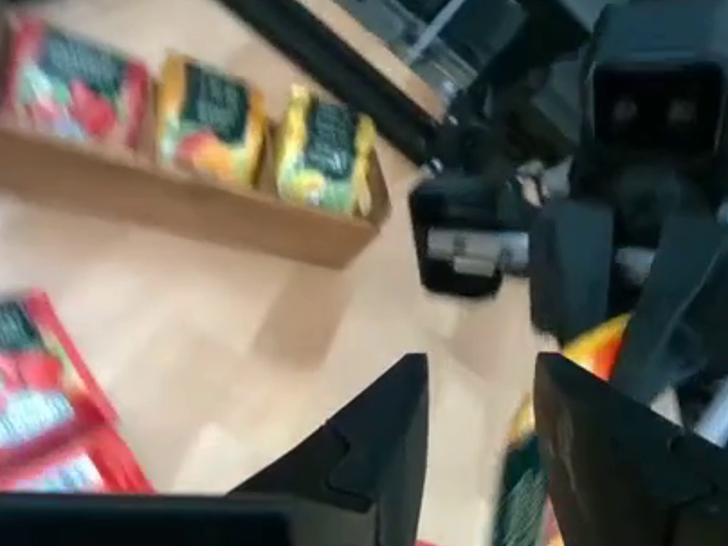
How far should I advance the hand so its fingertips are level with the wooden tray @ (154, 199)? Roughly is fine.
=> Roughly 24 centimeters ahead of the tips.
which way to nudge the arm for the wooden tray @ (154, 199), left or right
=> Left, judging by the image.
